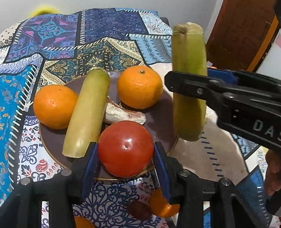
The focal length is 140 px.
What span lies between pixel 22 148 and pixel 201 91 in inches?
8.07

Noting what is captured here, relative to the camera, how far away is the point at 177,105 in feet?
0.435

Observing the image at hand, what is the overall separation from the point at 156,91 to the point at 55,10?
1.163 m

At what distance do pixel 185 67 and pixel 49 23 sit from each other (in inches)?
17.78

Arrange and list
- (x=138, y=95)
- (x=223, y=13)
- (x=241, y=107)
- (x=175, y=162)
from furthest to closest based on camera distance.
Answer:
(x=223, y=13), (x=138, y=95), (x=175, y=162), (x=241, y=107)

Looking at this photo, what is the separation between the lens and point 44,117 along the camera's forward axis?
0.134 m

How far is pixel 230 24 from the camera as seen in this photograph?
1345 millimetres

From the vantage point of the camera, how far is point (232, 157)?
199 millimetres

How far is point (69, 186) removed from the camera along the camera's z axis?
0.063 metres

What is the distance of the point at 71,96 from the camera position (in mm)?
156

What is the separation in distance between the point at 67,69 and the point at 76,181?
0.257 metres

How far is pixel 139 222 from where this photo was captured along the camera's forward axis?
12.5 cm

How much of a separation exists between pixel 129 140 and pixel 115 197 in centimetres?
8.7

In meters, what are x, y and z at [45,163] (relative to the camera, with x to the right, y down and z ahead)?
(-0.111, 0.061, 0.135)

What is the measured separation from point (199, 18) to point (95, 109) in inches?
80.17

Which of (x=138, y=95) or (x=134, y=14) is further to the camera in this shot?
(x=134, y=14)

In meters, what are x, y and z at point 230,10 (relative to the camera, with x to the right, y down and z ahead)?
(1.245, -1.339, 1.246)

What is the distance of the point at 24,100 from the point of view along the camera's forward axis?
17.4cm

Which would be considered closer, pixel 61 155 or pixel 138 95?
pixel 61 155

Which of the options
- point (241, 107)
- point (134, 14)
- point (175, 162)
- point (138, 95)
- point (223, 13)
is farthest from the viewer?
point (223, 13)

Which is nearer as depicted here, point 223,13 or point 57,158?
point 57,158

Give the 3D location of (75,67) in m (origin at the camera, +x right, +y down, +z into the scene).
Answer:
(-0.134, -0.096, 0.267)

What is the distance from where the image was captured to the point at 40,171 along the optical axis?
0.413ft
